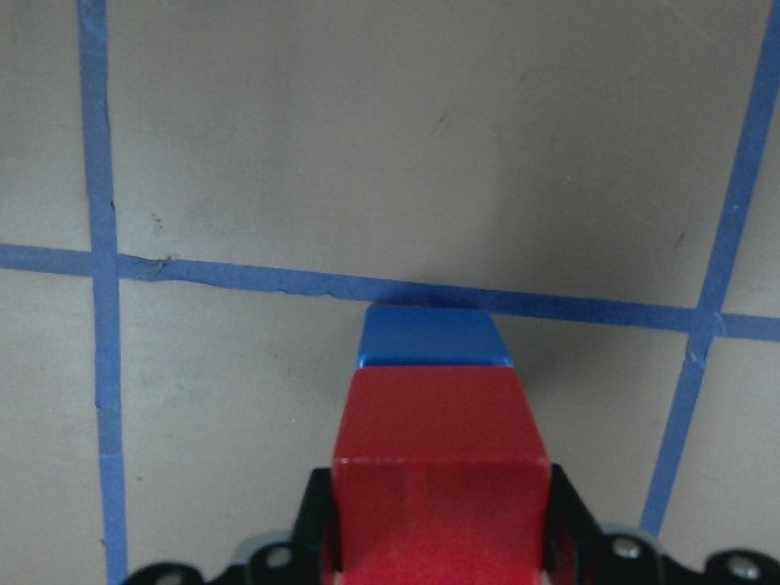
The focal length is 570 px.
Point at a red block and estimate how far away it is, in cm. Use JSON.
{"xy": [443, 463], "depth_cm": 12.5}
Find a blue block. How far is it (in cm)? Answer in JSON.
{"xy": [402, 335], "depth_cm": 19.2}
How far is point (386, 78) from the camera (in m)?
0.200
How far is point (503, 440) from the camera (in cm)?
13.2
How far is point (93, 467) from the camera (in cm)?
24.5
